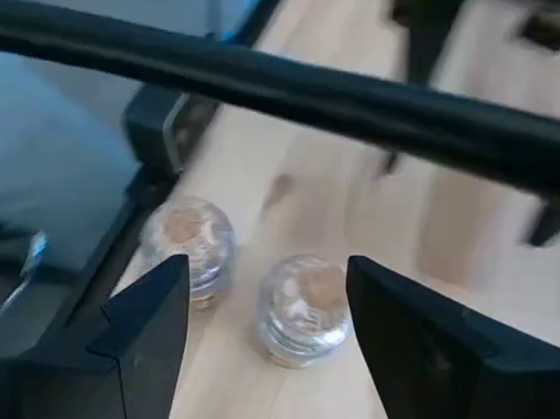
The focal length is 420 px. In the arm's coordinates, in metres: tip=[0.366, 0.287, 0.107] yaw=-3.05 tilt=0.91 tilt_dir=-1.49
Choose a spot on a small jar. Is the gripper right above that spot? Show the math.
Small jar: pixel (303, 296)
Where the gripper would land: (248, 359)
Offset right in the picture ≈ 0.018 m
Offset up in the picture ≈ 0.012 m
Picture right, in the arm's axes = (cos(yaw), sin(yaw)) = (cos(-3.05), sin(-3.05)) = (-0.996, -0.091)
Picture up, in the arm's axes = (-sin(yaw), cos(yaw)) = (0.091, -0.996)
Move = offset right × picture right + offset up × picture up = 0.018 × (-0.996, -0.091) + 0.012 × (0.091, -0.996) = (-0.017, -0.014) m
Goal = tip + move = (0.366, 0.287) + (-0.017, -0.014) = (0.349, 0.273) m
Length of the move = √((-0.017)² + (-0.014)²) = 0.022 m
Lined up (within 0.02 m)? 0.022 ≥ 0.02, so no
